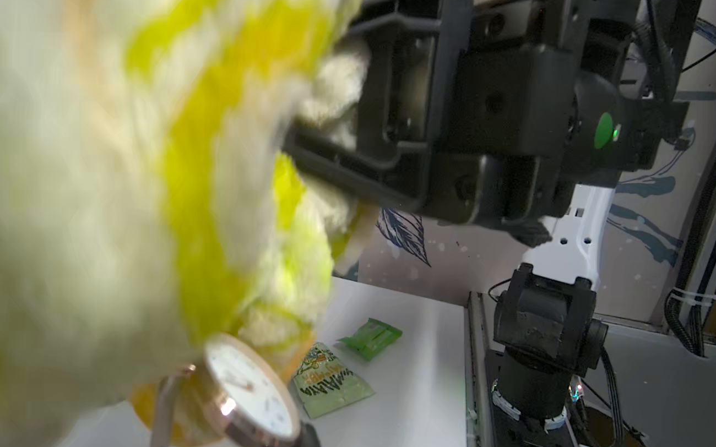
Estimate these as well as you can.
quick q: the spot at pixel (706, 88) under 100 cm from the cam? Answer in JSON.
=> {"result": true}
